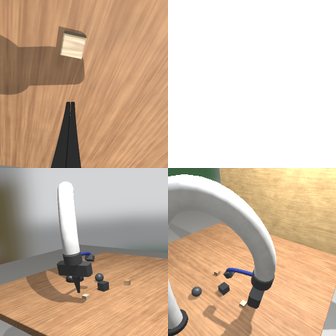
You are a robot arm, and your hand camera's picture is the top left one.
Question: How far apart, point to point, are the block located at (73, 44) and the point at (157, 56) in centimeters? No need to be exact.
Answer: 10

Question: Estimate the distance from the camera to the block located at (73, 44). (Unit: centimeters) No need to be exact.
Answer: 13

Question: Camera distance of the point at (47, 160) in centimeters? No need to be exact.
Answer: 28

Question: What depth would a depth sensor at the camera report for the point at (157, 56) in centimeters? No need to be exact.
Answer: 16

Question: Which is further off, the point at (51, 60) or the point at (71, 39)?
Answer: point at (51, 60)

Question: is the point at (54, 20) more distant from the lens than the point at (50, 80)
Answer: no

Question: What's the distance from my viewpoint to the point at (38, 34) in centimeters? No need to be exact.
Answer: 14

